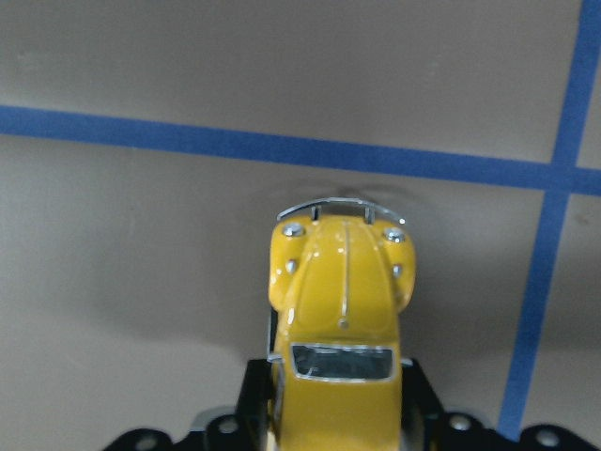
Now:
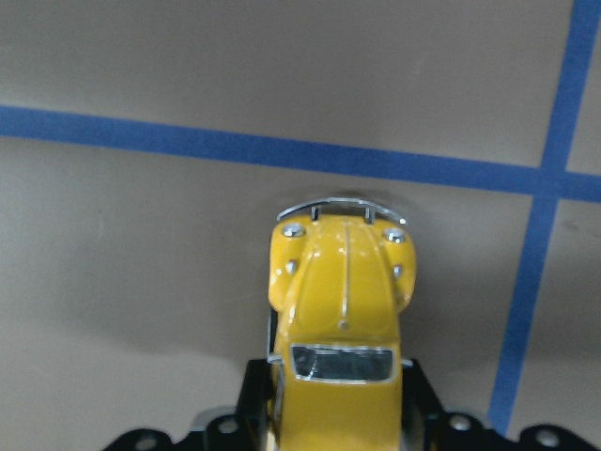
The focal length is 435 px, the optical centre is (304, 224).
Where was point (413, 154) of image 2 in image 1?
[428, 152]
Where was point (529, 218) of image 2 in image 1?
[541, 212]
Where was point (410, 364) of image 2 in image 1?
on the gripper
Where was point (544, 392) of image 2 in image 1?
[558, 382]
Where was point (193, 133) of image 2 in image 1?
[219, 134]
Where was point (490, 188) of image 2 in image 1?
[503, 184]
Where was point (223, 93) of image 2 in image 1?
[248, 96]
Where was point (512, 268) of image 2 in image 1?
[525, 261]
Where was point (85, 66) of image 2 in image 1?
[119, 72]
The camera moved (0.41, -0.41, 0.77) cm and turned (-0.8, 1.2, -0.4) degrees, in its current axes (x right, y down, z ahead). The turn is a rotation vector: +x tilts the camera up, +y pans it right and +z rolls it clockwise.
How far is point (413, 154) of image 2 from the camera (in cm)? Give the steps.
Match in image 1: (428, 152)
Lens distortion: small
With the camera's turn undone = (428, 152) rotated by (0.8, -1.2, 0.4) degrees = (419, 147)
Parallax in y = 147 − 154 = -7 px, too small to triangulate
Depth ≈ 15.6 cm
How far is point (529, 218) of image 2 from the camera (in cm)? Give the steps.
Match in image 1: (541, 212)
Lens distortion: small
With the camera's turn undone = (541, 212) rotated by (0.8, -1.2, 0.4) degrees = (530, 208)
Parallax in y = 208 − 218 = -10 px
Pixels from centre = 208 − 224 = -16 px
Depth = (focal length × move down − pixels from centre × move ahead) / parallax = (435 × (-0.41) − (-16) × 0.77) / (-10) = (-178.35 − (-12.32)) / (-10) = -166.03 / (-10) = 16.6 cm
